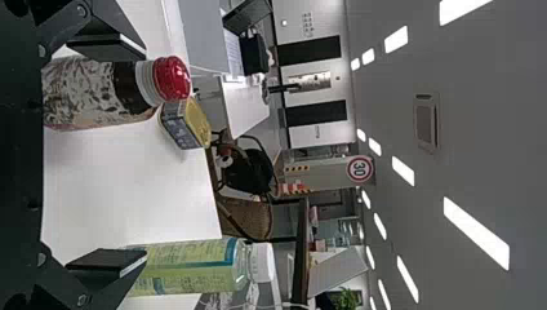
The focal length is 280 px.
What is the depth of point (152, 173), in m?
0.423
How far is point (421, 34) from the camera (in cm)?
379.5
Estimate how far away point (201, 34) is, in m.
0.588
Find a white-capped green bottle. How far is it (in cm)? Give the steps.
Pixel: (212, 266)
Opposite edges: (199, 242), (202, 292)
Size in pixels = √((202 − 199)² + (292 − 242)²) = 50 px
True size ≈ 5.0 cm
Distance = focal length × true size / size in pixels = 280 × 5.0 / 50 = 28.0 cm
